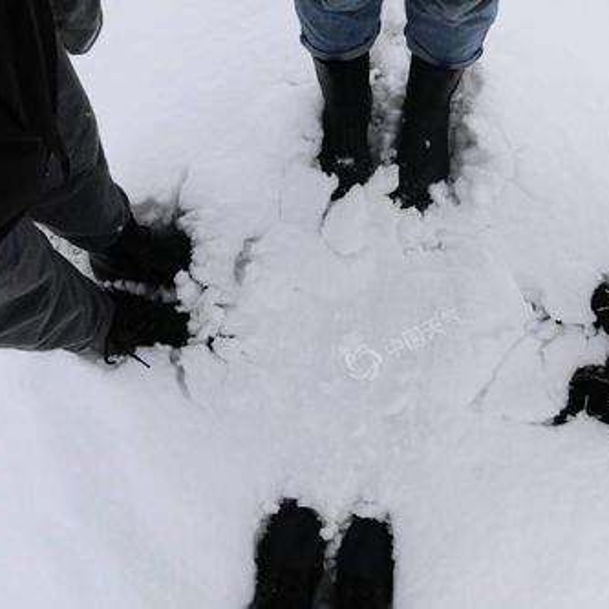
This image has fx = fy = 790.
Width across the black shoe near <425, 132>, please.
A: 0.02 meters
B: 0.05 meters
C: 0.01 meters
D: 0.10 meters
-> D
